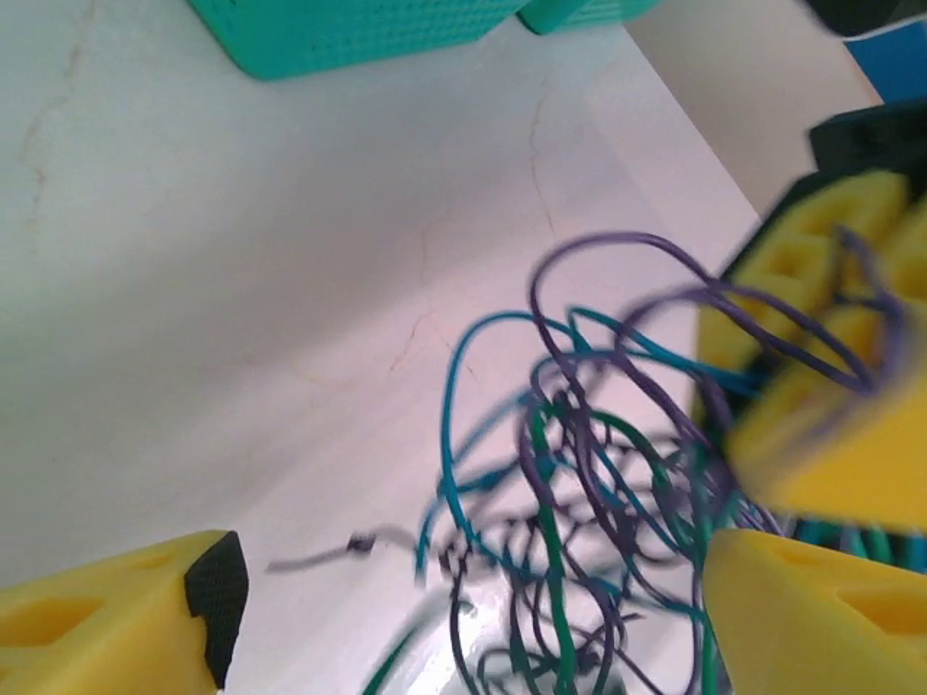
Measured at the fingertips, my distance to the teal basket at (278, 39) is 9.5 inches.
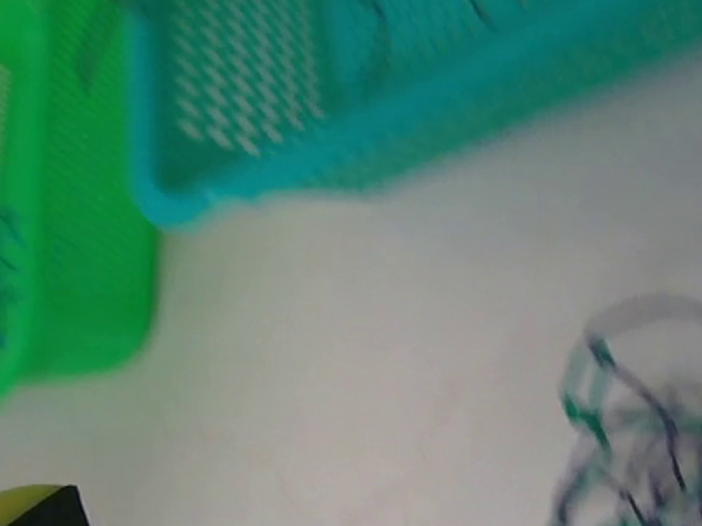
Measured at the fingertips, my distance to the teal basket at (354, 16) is 12.6 inches.
